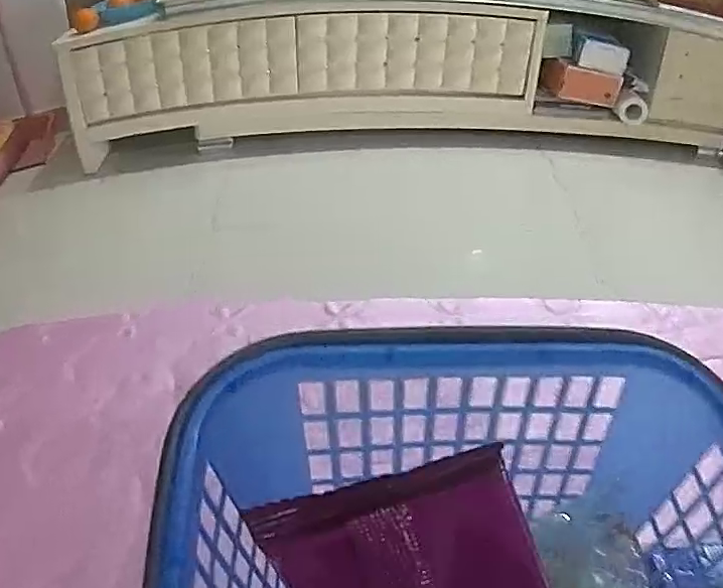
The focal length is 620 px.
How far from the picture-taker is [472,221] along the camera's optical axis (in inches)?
45.43

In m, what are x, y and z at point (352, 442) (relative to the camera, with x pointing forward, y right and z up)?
(0.193, -0.003, -0.047)

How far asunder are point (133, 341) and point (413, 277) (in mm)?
720

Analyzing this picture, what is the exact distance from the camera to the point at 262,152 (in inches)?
53.98

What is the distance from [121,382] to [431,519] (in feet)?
0.88

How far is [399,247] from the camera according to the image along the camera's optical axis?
1.10 metres

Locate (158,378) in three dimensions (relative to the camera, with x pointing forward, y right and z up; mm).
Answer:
(327, -112, -42)

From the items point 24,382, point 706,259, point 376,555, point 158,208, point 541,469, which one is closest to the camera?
point 376,555

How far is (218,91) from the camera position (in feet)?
4.27

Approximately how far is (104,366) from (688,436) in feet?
0.99

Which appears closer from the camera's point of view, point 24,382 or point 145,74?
point 24,382

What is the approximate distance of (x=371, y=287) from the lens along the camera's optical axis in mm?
1016

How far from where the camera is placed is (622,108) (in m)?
1.34

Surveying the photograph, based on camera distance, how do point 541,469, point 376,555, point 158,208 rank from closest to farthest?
1. point 376,555
2. point 541,469
3. point 158,208

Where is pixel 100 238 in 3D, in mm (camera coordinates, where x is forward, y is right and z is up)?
(1175, -526, 135)

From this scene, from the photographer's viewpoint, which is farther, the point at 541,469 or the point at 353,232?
the point at 353,232

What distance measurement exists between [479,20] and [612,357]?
1219mm

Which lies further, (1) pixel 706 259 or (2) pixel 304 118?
(2) pixel 304 118

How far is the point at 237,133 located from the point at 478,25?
0.57 meters

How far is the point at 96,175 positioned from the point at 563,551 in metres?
1.44

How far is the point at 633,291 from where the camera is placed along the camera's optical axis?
1.01m

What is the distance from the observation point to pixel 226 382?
16.7 cm

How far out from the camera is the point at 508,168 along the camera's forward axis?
4.273 feet
